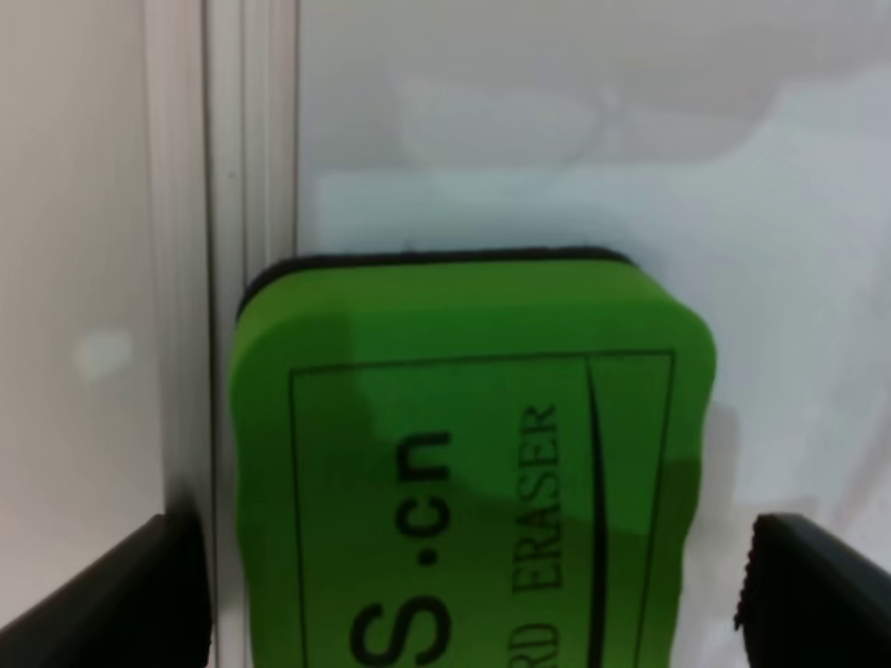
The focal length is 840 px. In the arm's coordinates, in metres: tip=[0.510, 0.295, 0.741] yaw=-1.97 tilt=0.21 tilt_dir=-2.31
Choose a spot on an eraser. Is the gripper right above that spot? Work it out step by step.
Eraser: pixel (474, 461)
Where the gripper would land: (476, 545)
Offset right in the image: about -0.004 m
Offset up in the image: about 0.029 m
Image right, in the arm's axes = (cos(yaw), sin(yaw)) = (cos(-1.97), sin(-1.97)) = (-0.389, -0.921)
Image up, in the arm's axes = (-sin(yaw), cos(yaw)) = (0.921, -0.389)
Move = offset right * image right + offset up * image up = -0.004 * (-0.389, -0.921) + 0.029 * (0.921, -0.389) = (0.028, -0.008) m
Target = tip + move = (0.510, 0.295) + (0.028, -0.008) = (0.538, 0.287) m
Distance to move = sqrt(0.028^2 + (-0.008)^2) = 0.029 m
Lined up (within 0.02 m)? 0.029 >= 0.02, so no
